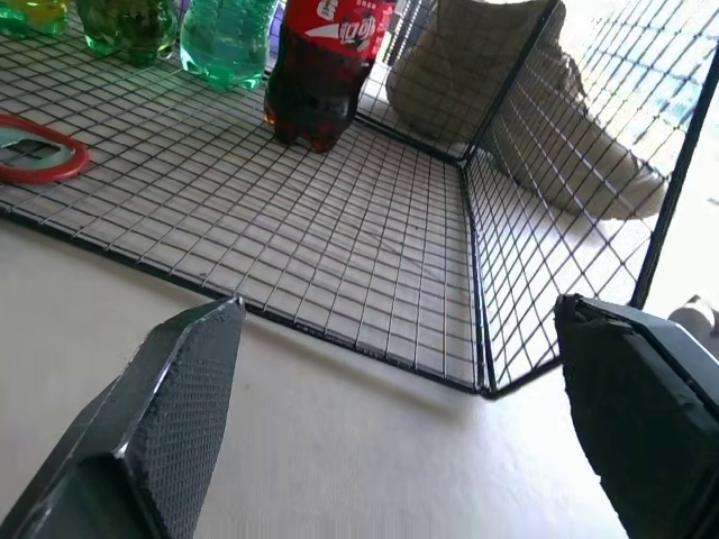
How far is point (420, 139) to point (210, 230), in centimeters?
Approximately 25.3 centimetres.
Along the viewing direction, how far away is point (420, 139), in centimeters?
Around 39.9 centimetres.
Give me the range from the camera to point (249, 395). [centimeters]
Point (249, 395) sits about 14.8 centimetres away.
Estimate how far from the lens point (300, 42) is. [centimeters]
Its depth is about 25.1 centimetres.
